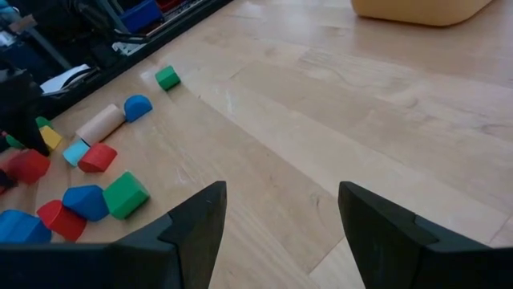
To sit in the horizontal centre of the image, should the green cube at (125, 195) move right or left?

right

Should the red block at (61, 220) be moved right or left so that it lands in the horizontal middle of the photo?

right

